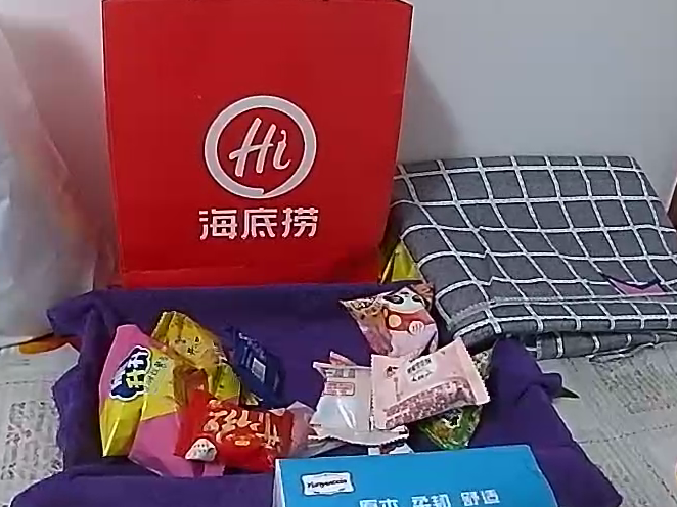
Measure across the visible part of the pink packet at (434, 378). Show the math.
Physical size ≈ 7.1 cm
Opposite edges: (373, 394), (477, 368)
Size in pixels = √((477 − 373)² + (394 − 368)²) = 107 px
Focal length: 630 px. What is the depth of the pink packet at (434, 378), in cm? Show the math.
Distance from the camera = focal length × physical size ÷ size in pixels = 630 × 7.1 ÷ 107 = 41.8 cm
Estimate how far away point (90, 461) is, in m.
0.367
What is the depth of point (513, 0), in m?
0.517
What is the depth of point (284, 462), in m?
0.339
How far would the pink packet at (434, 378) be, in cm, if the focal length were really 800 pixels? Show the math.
Distance from the camera = focal length × physical size ÷ size in pixels = 800 × 7.1 ÷ 107 = 53.1 cm
